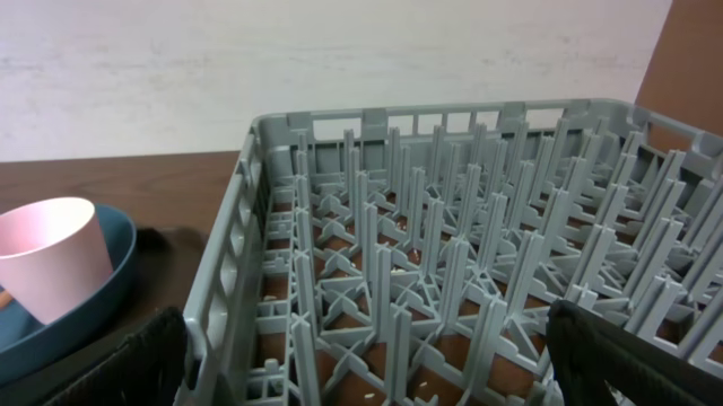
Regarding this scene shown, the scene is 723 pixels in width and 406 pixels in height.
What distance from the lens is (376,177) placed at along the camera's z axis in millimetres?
465

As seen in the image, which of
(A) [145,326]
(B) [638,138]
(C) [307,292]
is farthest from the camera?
(B) [638,138]

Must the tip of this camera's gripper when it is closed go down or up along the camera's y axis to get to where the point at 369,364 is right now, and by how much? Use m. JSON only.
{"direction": "down", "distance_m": 0.082}

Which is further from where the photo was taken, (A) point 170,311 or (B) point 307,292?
(B) point 307,292

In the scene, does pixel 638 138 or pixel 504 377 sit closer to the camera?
pixel 504 377

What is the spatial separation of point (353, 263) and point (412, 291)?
0.215ft

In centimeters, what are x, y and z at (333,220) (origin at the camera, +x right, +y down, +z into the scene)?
(-2.6, 2.0, 38.5)

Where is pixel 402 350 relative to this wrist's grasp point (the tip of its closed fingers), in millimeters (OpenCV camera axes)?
(25, 49, 111)

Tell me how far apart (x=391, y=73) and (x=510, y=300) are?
0.386 m

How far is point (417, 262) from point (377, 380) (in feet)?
0.422

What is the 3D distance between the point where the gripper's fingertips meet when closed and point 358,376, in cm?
17.9

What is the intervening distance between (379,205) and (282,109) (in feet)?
0.802

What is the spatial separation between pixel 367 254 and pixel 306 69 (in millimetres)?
341

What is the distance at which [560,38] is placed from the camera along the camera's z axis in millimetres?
544

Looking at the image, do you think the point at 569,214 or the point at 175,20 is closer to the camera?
the point at 569,214

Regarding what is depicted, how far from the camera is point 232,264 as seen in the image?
0.253 meters

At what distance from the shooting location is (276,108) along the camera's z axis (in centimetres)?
56.3

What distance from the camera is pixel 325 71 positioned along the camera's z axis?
54.0 cm

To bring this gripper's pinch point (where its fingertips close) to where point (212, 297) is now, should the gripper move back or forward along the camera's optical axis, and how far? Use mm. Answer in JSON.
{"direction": "forward", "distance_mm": 112}

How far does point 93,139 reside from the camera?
1.844ft

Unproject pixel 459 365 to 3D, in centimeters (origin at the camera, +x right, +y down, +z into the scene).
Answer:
(7.2, 11.8, 26.0)

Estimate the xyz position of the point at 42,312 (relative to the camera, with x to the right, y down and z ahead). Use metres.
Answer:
(-0.239, 0.085, 0.274)

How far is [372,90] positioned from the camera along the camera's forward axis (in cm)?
56.1

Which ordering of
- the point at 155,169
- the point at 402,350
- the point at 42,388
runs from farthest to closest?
1. the point at 155,169
2. the point at 402,350
3. the point at 42,388

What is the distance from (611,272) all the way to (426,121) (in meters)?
0.273

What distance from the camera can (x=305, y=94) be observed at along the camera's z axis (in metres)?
0.556

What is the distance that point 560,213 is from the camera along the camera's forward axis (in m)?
0.312
